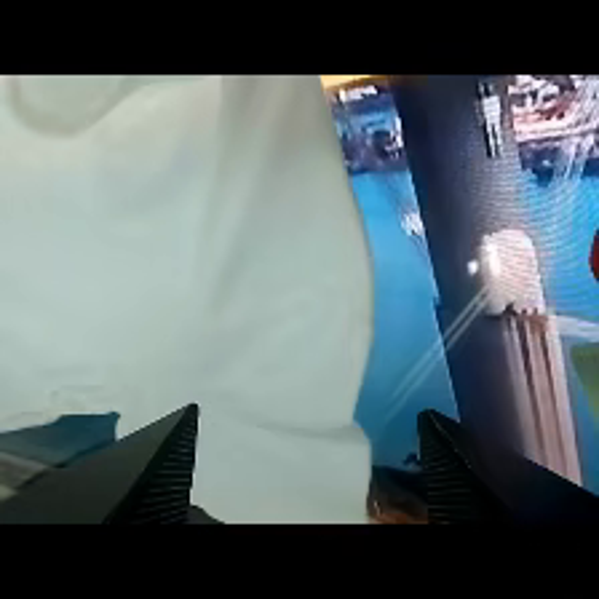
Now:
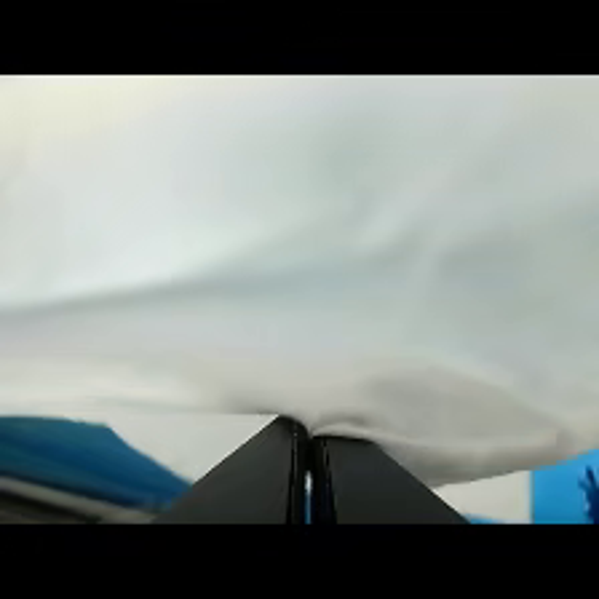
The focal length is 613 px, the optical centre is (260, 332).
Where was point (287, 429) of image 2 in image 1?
on the gripper
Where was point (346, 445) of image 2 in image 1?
on the gripper
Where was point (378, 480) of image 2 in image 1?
on the gripper
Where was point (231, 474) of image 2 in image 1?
on the gripper
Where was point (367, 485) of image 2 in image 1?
on the gripper
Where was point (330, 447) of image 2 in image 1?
on the gripper
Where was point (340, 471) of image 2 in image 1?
on the gripper
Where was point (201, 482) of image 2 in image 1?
on the gripper
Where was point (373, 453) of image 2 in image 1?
on the gripper
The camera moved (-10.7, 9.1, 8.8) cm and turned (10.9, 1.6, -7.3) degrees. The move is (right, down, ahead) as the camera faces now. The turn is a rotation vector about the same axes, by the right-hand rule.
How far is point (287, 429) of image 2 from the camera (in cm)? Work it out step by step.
Same point in image 1: it moves with the camera, so can't triangulate
Depth: about 14.5 cm
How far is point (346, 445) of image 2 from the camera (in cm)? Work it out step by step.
Same point in image 1: it moves with the camera, so can't triangulate
Depth: about 13.4 cm
